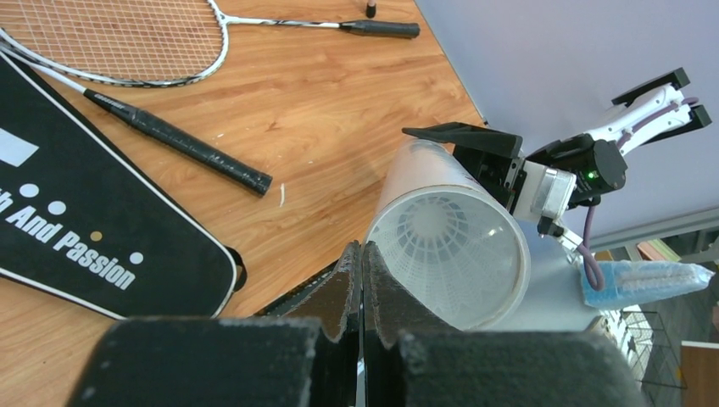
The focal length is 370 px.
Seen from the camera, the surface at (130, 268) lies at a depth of 0.338 m.
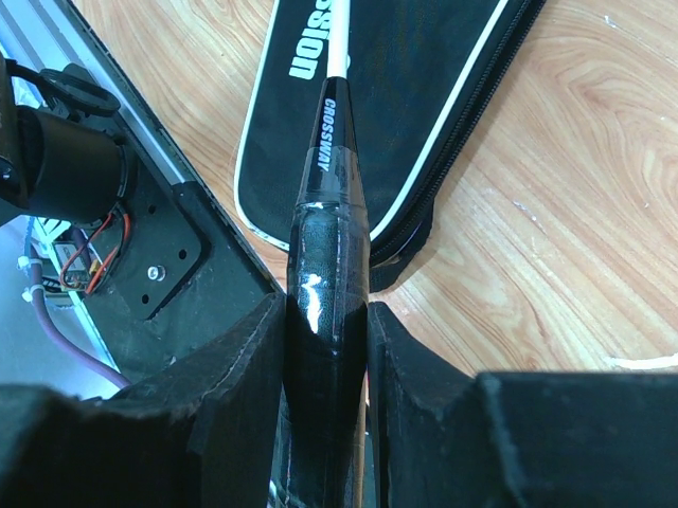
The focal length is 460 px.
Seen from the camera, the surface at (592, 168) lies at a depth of 0.190 m.
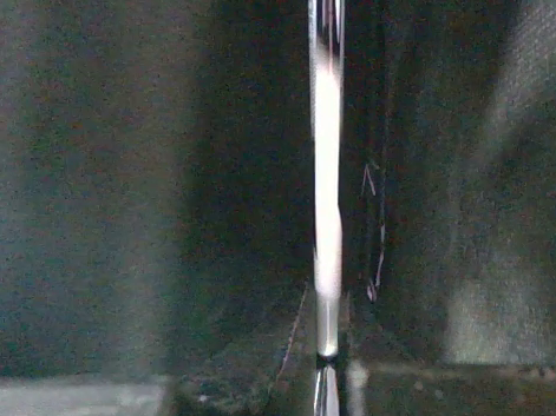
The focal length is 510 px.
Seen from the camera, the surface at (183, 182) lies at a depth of 0.172 m.
